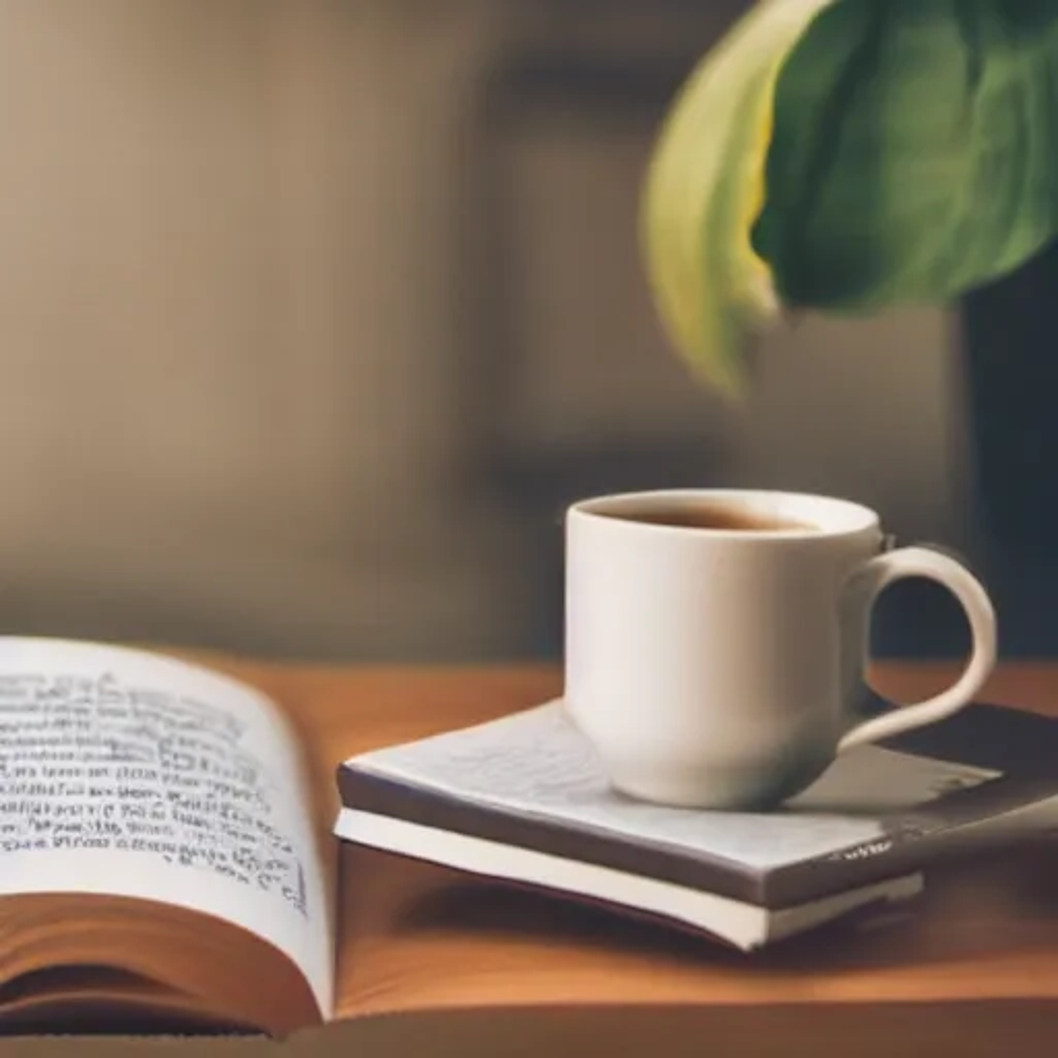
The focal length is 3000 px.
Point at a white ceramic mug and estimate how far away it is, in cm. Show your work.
Position in the image: (738, 639)
Opposite edges: (569, 651), (994, 623)
Span in pixels = √((994 - 569)² + (651 - 623)²) = 426 px
True span ≈ 11.6 cm
Depth = focal length × true span / span in pixels = 3000 × 11.6 / 426 = 81.7 cm
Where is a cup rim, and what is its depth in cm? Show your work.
Position in the image: (757, 501)
Opposite edges: (571, 505), (877, 517)
Span in pixels = √((877 - 571)² + (517 - 505)²) = 306 px
True span ≈ 8.7 cm
Depth = focal length × true span / span in pixels = 3000 × 8.7 / 306 = 85.3 cm
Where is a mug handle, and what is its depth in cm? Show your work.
Position in the image: (978, 631)
Opposite edges: (918, 726), (937, 552)
Span in pixels = √((937 - 918)² + (726 - 552)²) = 175 px
True span ≈ 4.8 cm
Depth = focal length × true span / span in pixels = 3000 × 4.8 / 175 = 82.3 cm
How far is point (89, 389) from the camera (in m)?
1.12
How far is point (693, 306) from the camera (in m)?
1.11
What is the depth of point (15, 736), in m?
0.88
